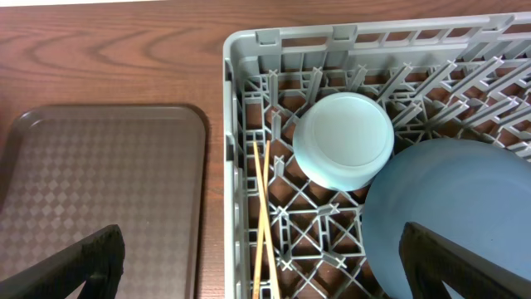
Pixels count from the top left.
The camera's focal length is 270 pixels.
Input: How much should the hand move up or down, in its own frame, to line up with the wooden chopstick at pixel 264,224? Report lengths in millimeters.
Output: down by 158
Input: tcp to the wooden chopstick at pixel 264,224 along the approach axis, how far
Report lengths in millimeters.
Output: 198
